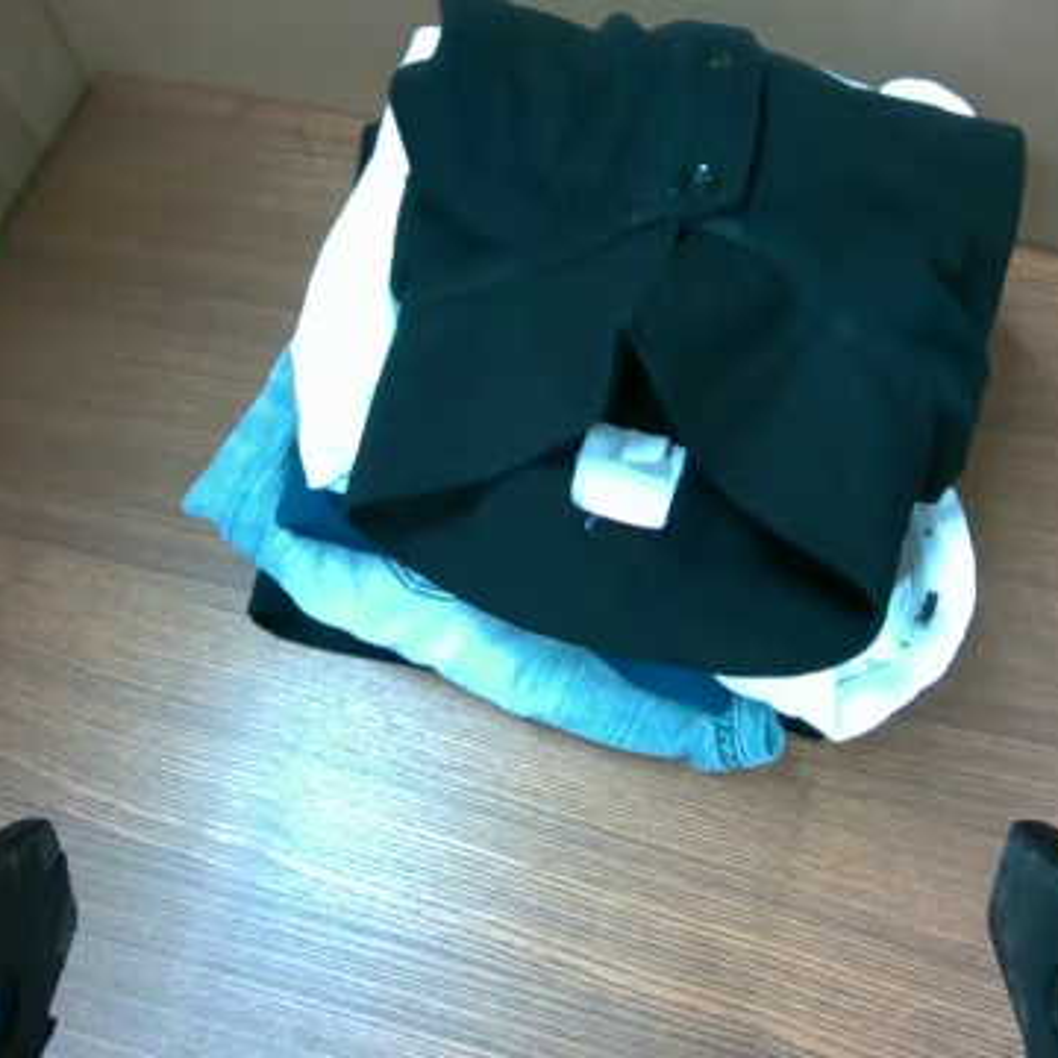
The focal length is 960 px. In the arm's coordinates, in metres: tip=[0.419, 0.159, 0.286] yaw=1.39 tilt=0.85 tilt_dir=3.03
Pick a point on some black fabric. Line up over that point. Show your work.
Black fabric: at (703, 245)
Spot straight below the gripper: (594, 912)
Offset right in the picture ≈ 0.037 m
Offset up in the picture ≈ 0.170 m
Picture right, in the arm's axes = (cos(yaw), sin(yaw)) = (cos(1.39), sin(1.39)) = (0.180, 0.984)
Picture up, in the arm's axes = (-sin(yaw), cos(yaw)) = (-0.984, 0.180)
Move = offset right · picture right + offset up · picture up = 0.037 · (0.180, 0.984) + 0.170 · (-0.984, 0.180) = (-0.161, 0.067) m
New position = tip + move = (0.419, 0.159) + (-0.161, 0.067) = (0.258, 0.226) m
Distance to move = √((-0.161)² + 0.067²) = 0.174 m
Lined up before moving (within 0.02 m)? 0.174 ≥ 0.02, so no
